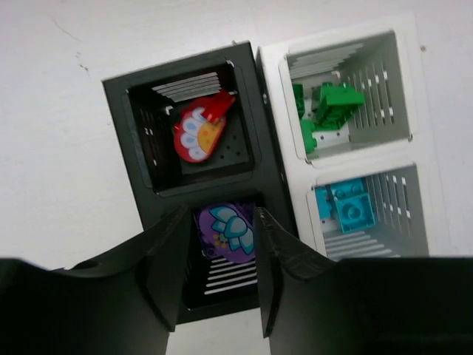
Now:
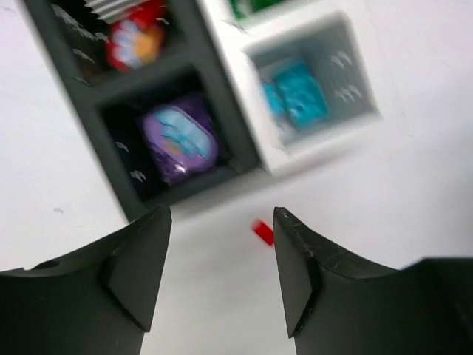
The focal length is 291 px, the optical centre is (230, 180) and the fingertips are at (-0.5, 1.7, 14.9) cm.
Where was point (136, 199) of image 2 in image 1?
[180, 297]
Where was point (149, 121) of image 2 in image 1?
[203, 214]
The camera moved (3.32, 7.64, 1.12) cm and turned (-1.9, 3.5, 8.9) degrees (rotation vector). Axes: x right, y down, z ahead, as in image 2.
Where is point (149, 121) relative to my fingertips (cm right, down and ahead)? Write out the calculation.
In image 1: (203, 214)
Lens distortion: small
Corrected for the turn = (203, 214) rotated by (1.9, -3.5, -8.9) degrees = (190, 210)
Parallax in y = 210 - 121 = 89 px
Pixels from centre = 210 - 180 = 30 px
Depth = (focal length × move down - pixels from centre × move ahead) / parallax = (291 × 7.64 - 30 × 1.12) / 89 = (2223.24 - 33.6) / 89 = 2189.64 / 89 = 24.6 cm
Right of the camera = (x - centre x) × depth / focal length = (149 - 230) × 24.6 / 291 = -6.8 cm
Down from the camera = (y - centre y) × depth / focal length = (121 - 180) × 24.6 / 291 = -5.0 cm
Offset = (right, down, depth) - fingertips = (-6.8, -5.0, 24.6) - (-0.5, 1.7, 14.9) = (-6.3, -6.7, 9.7) cm
Between the fingers? no
